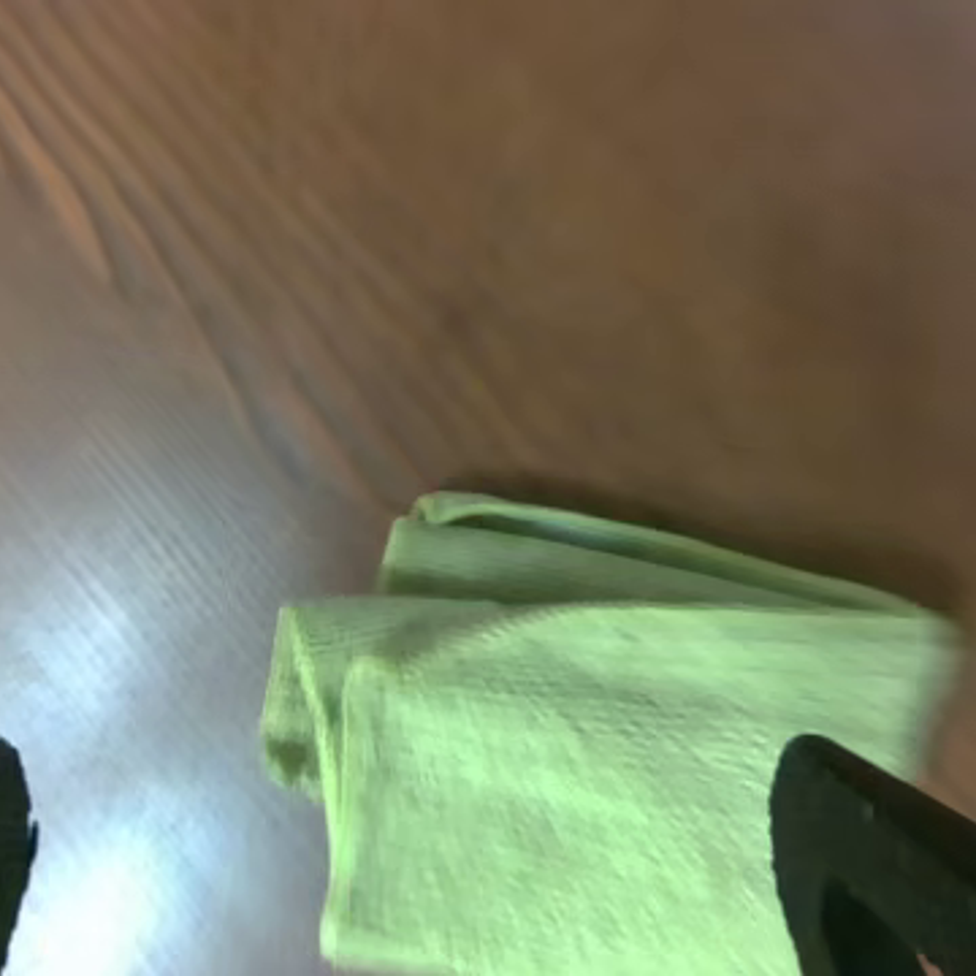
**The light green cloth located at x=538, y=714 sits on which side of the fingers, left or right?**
Right.

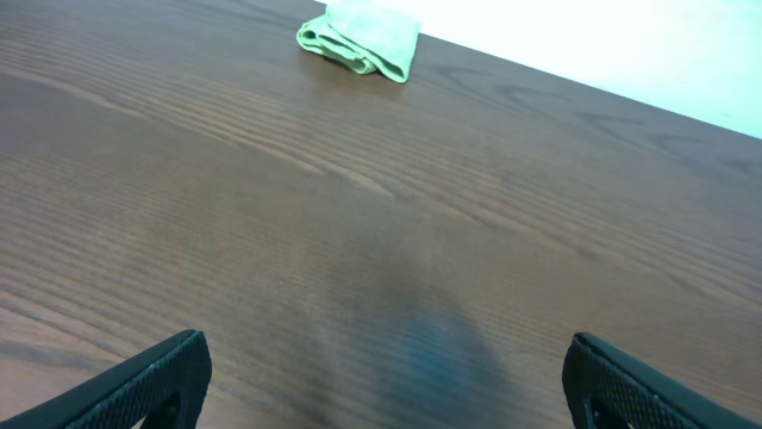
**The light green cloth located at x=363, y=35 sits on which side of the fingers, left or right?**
Left.

